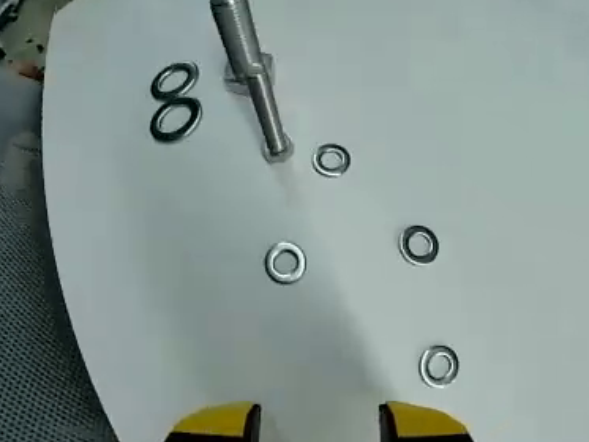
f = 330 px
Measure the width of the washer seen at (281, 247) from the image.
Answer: Roughly 1.9 centimeters.
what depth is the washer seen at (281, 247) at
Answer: Roughly 16.1 centimeters.
